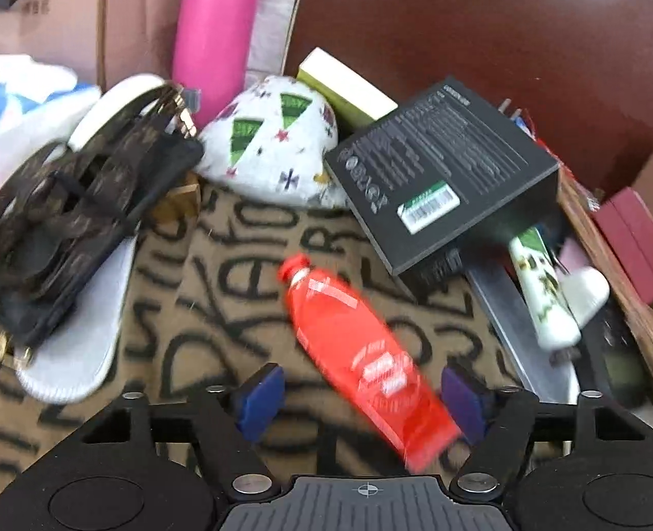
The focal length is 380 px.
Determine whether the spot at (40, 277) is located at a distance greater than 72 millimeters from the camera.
Yes
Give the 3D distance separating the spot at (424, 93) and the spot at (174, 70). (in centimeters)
19.9 centimeters
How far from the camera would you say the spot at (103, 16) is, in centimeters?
19.4 centimeters
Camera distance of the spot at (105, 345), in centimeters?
15.2 centimeters
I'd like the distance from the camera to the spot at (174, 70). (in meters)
0.266 meters
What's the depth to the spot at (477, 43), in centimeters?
25.4 centimeters
